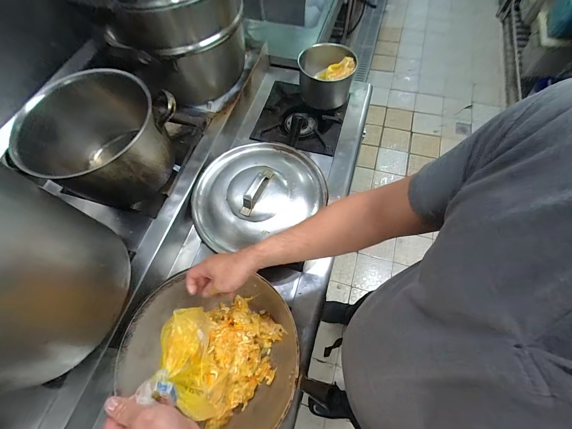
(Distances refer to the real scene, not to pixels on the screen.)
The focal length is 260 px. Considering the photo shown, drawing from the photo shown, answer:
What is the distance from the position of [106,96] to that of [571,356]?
2.786ft

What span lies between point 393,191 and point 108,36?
84.7 centimetres

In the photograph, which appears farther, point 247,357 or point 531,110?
point 247,357

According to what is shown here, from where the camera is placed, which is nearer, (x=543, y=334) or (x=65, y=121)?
(x=543, y=334)

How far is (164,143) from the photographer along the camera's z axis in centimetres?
66.2

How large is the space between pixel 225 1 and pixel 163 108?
1.274 feet

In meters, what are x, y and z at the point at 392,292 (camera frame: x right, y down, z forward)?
(0.157, 0.115, 0.387)

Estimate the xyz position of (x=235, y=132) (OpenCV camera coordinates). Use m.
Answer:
(-0.187, -0.302, 0.963)

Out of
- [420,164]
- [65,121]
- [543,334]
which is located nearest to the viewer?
[543,334]

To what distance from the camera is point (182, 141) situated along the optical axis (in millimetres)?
793

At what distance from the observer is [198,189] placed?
0.74m

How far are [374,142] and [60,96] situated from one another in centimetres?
211.4

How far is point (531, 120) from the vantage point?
9.15 inches

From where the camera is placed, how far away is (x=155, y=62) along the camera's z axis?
0.67m

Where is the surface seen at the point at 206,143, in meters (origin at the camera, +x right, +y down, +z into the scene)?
(-0.257, -0.230, 0.853)

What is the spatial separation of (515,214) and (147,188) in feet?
2.34

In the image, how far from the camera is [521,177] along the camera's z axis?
0.739 feet

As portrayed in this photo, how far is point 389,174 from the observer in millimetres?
2048

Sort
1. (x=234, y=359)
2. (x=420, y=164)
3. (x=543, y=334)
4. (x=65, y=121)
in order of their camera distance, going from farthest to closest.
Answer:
(x=420, y=164), (x=65, y=121), (x=234, y=359), (x=543, y=334)

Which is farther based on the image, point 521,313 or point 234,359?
point 234,359

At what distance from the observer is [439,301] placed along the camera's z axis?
0.27 m

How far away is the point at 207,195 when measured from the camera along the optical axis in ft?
2.39

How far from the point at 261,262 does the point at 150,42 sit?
2.212 feet
